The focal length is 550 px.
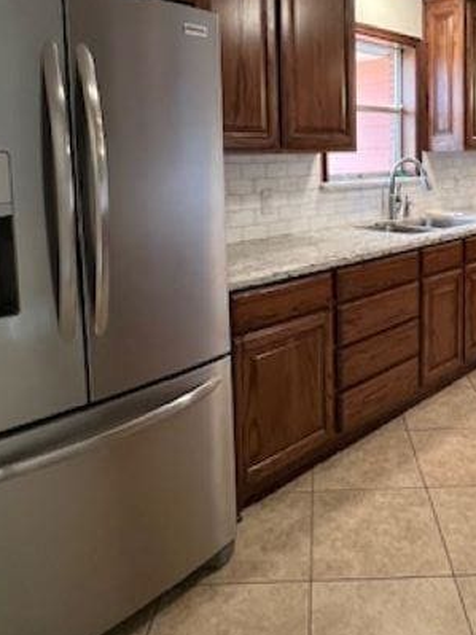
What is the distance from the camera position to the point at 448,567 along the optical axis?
191 centimetres

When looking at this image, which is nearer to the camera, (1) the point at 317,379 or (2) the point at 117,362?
(2) the point at 117,362

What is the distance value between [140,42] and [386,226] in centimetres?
205

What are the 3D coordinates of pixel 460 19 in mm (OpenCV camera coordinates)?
(1427, -1915, 3067)

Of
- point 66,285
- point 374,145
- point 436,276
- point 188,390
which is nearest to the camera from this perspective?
point 66,285

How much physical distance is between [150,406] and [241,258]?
87cm

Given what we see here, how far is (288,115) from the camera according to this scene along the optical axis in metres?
2.31

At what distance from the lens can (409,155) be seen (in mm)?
3501

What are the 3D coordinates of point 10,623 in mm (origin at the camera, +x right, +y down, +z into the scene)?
(-503, 681, 1593)

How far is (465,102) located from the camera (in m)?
3.19

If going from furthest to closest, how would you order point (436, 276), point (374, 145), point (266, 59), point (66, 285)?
point (374, 145) → point (436, 276) → point (266, 59) → point (66, 285)

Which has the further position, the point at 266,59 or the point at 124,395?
the point at 266,59

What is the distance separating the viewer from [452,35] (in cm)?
313

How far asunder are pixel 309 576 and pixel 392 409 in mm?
1095

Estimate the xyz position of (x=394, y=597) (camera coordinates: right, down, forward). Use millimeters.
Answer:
(499, 831, 1836)

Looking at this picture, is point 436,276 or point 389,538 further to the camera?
point 436,276

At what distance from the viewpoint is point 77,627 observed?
1.71 meters

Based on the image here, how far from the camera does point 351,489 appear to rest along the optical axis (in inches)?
93.6

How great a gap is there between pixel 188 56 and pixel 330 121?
3.72 feet

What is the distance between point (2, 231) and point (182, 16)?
746mm

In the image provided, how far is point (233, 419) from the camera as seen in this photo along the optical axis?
206 cm

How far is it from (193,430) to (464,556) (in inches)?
39.9

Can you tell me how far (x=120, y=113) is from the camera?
1.43 metres
